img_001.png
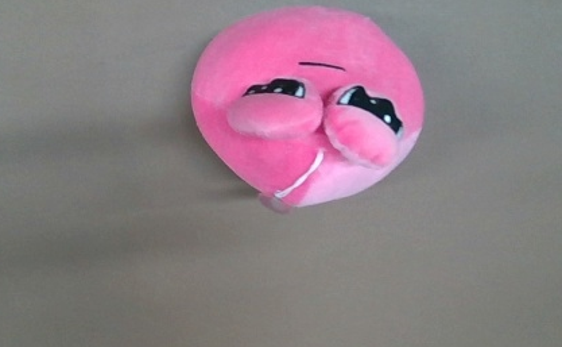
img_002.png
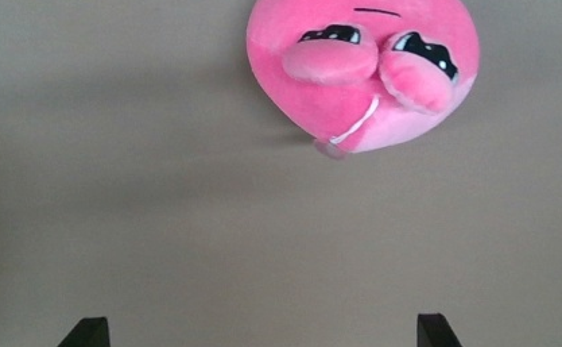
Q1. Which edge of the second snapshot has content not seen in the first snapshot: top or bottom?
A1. Bottom

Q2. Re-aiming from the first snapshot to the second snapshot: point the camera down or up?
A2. Down

